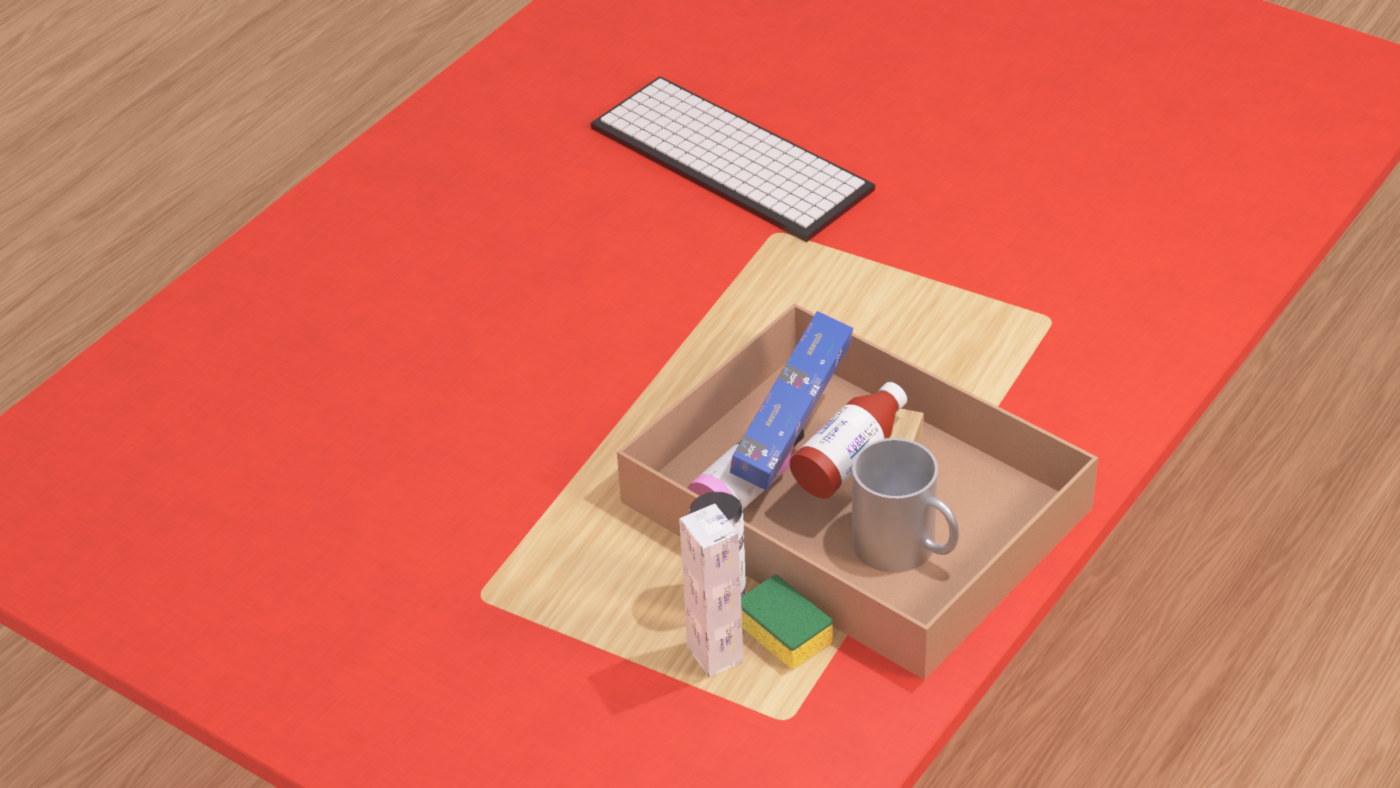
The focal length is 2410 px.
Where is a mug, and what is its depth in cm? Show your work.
Position in the image: (897, 506)
Endpoints: (905, 439), (905, 571)
Size in pixels = 571 - 439 = 132 px
Real size ≈ 13.5 cm
Depth = focal length · real size / size in pixels = 2410 · 13.5 / 132 = 246.5 cm
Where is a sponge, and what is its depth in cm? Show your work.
Position in the image: (785, 621)
Endpoints: (749, 591), (819, 650)
Size in pixels = √((819 - 749)² + (650 - 591)²) = 92 px
Real size ≈ 9.4 cm
Depth = focal length · real size / size in pixels = 2410 · 9.4 / 92 = 246.2 cm
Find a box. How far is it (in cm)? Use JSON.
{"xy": [791, 400], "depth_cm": 251.4}
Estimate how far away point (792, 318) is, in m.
2.686
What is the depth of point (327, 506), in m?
2.583
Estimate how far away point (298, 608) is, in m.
2.477
